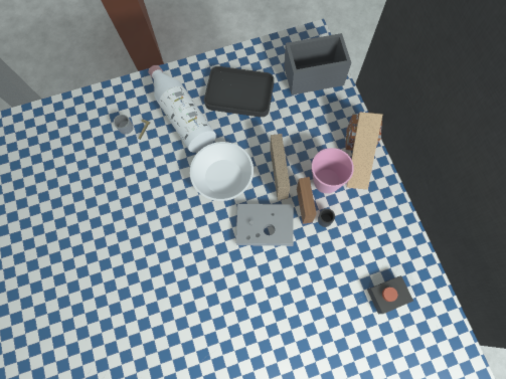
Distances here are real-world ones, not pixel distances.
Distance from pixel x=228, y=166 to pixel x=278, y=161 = 0.13 m
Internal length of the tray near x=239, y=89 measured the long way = 0.15 m
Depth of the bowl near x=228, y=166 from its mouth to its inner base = 0.03 m
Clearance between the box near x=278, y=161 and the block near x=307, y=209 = 0.02 m
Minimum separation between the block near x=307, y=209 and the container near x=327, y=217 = 0.01 m
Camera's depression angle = 70 deg
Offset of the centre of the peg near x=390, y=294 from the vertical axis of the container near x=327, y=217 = 0.20 m
